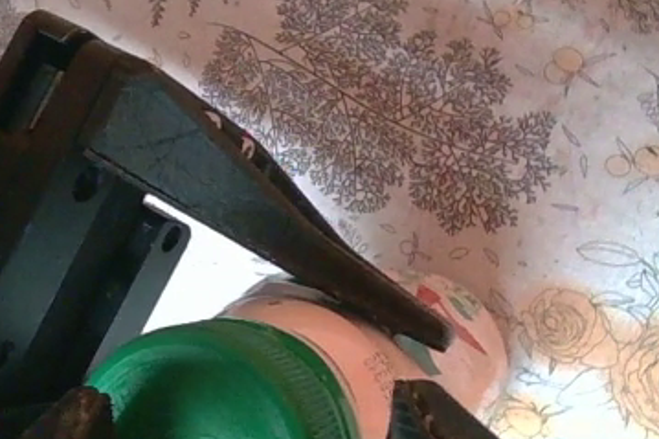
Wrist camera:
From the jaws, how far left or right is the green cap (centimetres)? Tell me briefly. Probably 0.3 centimetres left.
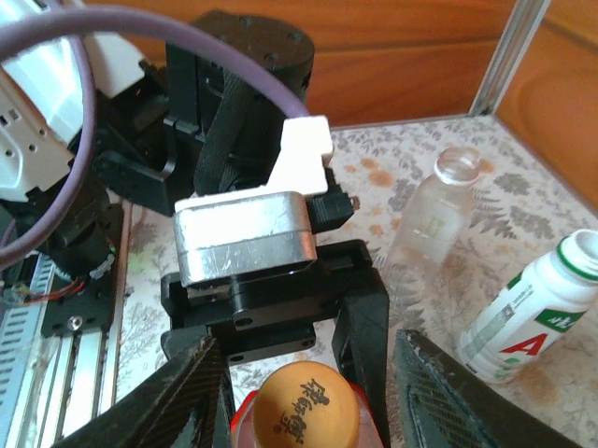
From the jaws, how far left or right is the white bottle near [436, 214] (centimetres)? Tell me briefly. Probably 13.1 centimetres right.
